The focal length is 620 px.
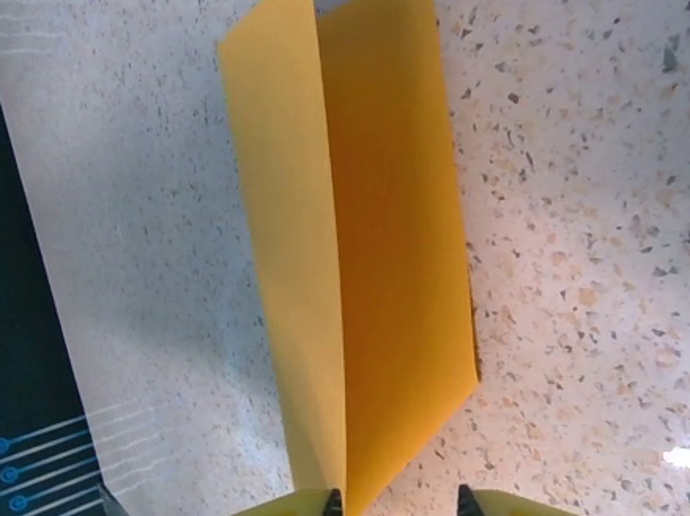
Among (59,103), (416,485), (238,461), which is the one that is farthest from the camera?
(59,103)

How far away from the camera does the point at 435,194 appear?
15.5cm

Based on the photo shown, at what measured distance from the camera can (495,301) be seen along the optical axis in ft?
0.490

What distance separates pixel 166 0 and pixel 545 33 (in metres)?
0.198

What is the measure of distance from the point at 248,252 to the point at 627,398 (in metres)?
0.171

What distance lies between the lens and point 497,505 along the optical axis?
0.078 m

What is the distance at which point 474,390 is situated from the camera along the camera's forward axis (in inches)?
6.39

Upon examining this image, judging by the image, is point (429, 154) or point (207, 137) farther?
point (207, 137)

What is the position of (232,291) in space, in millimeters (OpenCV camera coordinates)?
(-51, 16, 284)

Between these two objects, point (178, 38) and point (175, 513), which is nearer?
point (178, 38)

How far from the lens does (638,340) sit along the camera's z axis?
0.390ft

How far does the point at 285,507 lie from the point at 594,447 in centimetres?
8.3

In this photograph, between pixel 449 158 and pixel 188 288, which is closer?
pixel 449 158

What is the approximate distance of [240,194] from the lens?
0.253 meters

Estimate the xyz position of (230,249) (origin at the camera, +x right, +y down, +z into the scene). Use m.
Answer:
(-0.049, -0.003, 0.273)

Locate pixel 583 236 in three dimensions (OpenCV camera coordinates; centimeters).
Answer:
(4.9, -0.4, 12.5)

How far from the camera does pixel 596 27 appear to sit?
0.113 meters

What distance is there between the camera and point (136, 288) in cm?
41.7

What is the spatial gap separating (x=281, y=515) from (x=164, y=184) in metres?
0.268

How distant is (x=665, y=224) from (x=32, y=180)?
649 mm

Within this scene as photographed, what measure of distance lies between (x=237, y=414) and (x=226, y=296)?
2.62 inches

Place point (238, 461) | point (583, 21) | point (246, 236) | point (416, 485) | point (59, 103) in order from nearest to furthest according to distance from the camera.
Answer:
point (583, 21) → point (416, 485) → point (246, 236) → point (238, 461) → point (59, 103)

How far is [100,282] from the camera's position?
500 millimetres
